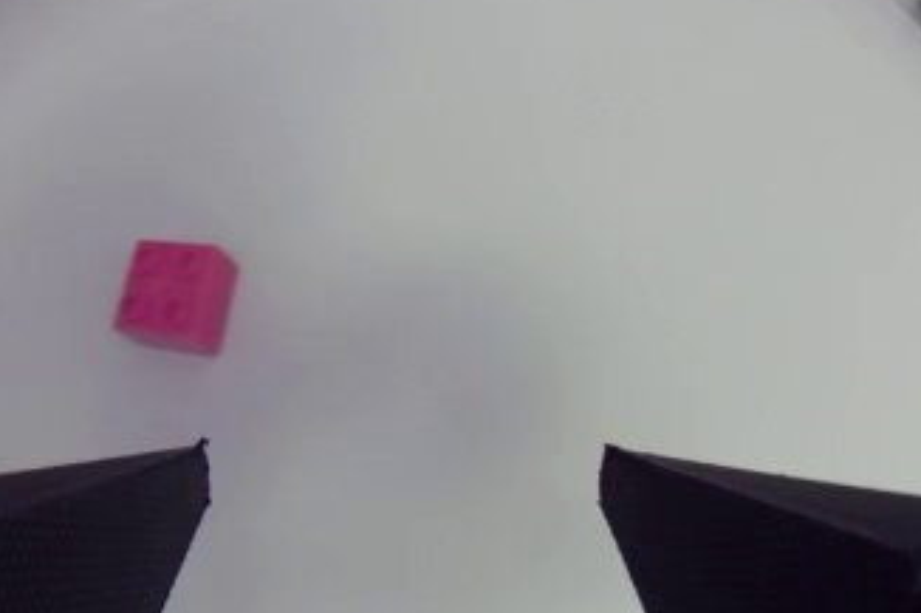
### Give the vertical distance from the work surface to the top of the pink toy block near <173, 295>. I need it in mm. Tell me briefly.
The top of the pink toy block near <173, 295> is 17 millimeters above the work surface.

